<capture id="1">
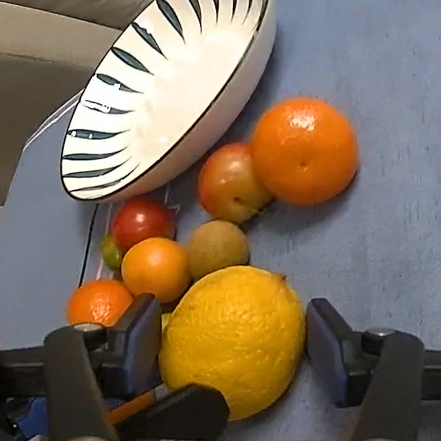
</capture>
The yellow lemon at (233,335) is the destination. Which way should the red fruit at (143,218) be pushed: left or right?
Right

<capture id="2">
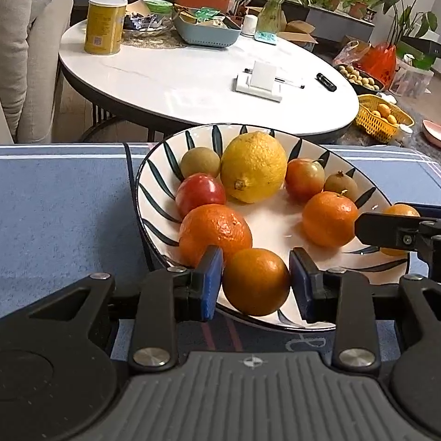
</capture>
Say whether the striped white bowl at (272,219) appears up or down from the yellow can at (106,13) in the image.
Down

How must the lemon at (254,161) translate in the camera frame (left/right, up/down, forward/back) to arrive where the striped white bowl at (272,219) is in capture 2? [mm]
Right 13 millimeters, down 41 millimeters, forward 17 millimeters

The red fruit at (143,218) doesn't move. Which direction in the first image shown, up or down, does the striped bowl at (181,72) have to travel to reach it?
Down

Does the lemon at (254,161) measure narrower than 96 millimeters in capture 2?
Yes

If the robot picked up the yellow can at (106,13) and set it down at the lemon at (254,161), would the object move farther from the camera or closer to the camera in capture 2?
Closer

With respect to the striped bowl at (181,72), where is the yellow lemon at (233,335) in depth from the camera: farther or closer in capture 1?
Closer

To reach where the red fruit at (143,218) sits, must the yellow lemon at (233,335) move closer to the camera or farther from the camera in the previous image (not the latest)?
Farther

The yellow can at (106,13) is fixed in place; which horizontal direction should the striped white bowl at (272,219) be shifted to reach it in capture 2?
Left

